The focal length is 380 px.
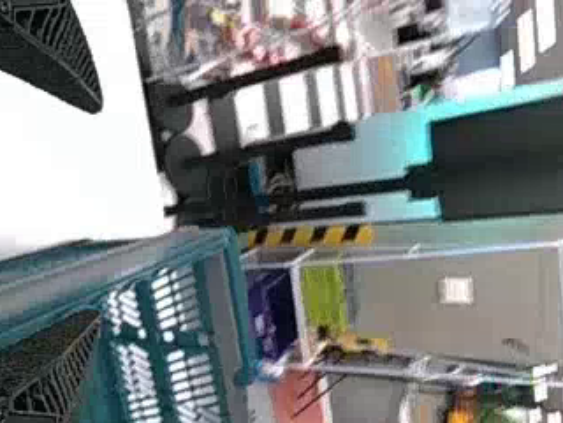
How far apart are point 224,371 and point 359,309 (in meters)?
1.901

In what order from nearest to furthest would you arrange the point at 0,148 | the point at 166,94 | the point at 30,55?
the point at 30,55, the point at 0,148, the point at 166,94

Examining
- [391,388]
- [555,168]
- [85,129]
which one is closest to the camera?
[85,129]

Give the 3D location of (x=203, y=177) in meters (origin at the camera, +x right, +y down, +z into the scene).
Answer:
(-0.423, -0.185, 2.027)

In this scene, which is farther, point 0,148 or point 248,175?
point 248,175

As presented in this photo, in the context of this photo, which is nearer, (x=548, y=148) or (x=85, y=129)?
(x=85, y=129)

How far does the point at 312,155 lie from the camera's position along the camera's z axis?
2.174 metres

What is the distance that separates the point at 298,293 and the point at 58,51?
184.2cm

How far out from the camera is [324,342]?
2119 mm

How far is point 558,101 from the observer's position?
1138 mm

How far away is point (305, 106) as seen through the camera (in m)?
3.591

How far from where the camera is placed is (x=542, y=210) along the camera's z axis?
1.206m

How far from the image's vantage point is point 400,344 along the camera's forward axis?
84.58 inches

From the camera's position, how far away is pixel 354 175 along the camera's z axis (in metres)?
2.091

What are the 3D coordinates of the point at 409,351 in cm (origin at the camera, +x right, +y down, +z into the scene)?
(69.0, 76.2, 212.1)

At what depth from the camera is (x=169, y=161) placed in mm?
1810

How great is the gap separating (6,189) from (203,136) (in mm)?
1795

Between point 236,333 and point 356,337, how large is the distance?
6.490 ft

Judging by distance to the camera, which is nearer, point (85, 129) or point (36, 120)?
point (36, 120)

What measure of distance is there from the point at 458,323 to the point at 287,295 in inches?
34.58

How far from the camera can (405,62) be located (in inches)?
304.70

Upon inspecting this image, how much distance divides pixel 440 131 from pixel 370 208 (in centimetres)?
86.2

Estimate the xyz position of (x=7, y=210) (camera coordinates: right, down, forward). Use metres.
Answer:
(-0.319, -0.001, 0.420)
